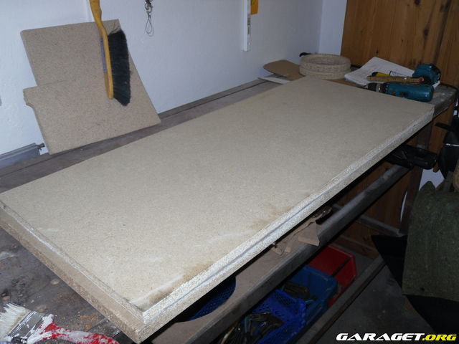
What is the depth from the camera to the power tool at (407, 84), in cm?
177.2
